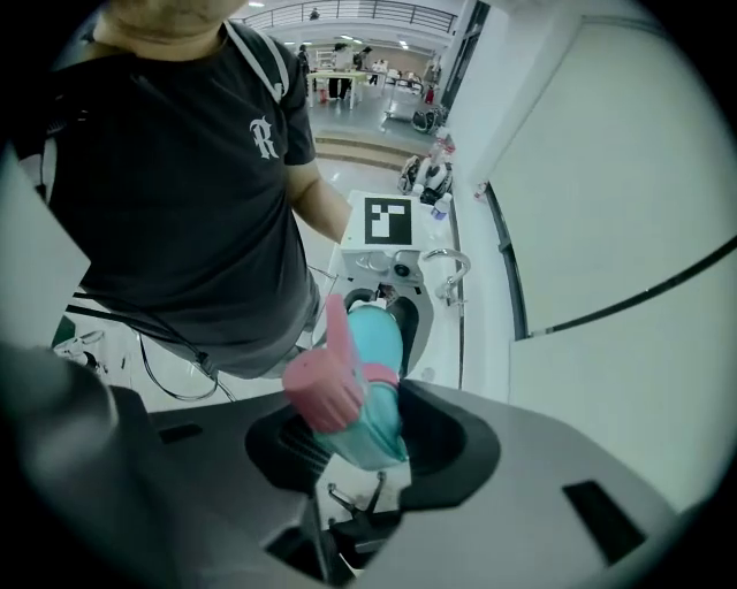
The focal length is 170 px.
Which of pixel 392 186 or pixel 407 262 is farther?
pixel 392 186

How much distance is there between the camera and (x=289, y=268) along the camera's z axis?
0.982 feet

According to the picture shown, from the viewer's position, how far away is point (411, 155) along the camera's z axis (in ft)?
7.40

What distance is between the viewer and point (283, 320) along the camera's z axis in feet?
1.10

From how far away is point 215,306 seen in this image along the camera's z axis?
179 millimetres

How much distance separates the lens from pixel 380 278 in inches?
7.93

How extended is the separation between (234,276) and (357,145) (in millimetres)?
3139

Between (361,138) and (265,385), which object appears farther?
(361,138)

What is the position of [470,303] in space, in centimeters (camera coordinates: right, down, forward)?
(84.2, 7.4, 137.0)

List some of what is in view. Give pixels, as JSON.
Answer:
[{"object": "bottle", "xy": [377, 327]}]

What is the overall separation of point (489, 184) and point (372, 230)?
2375 millimetres

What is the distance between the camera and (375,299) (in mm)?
212

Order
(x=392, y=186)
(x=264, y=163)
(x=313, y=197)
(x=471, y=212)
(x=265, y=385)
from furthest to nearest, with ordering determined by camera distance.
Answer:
(x=392, y=186) → (x=471, y=212) → (x=265, y=385) → (x=313, y=197) → (x=264, y=163)

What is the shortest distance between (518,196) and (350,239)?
1814 mm

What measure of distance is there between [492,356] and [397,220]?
131.2 centimetres

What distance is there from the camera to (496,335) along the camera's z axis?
3.640ft

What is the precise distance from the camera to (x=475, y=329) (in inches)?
48.91

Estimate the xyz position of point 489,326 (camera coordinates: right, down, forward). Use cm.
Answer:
(87.7, 23.5, 113.7)
